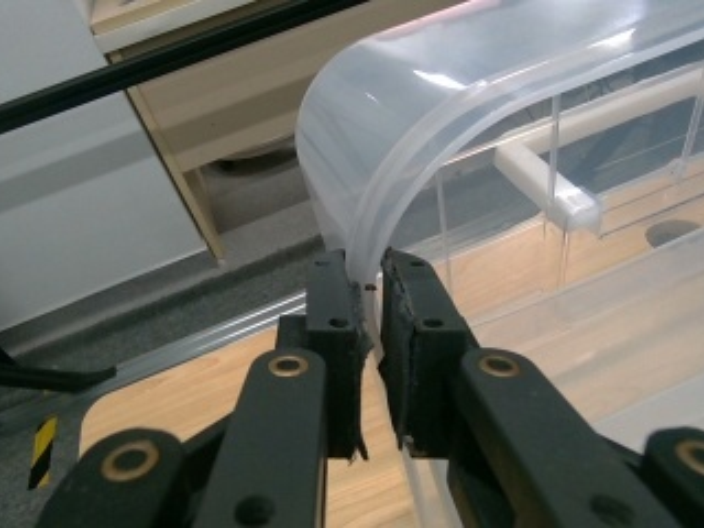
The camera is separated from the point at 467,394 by 7.3 cm.
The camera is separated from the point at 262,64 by 121.9 cm.
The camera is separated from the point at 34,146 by 109.5 cm.
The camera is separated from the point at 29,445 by 111.6 cm.
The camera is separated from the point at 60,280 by 131.6 cm.
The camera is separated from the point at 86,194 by 120.4 cm.
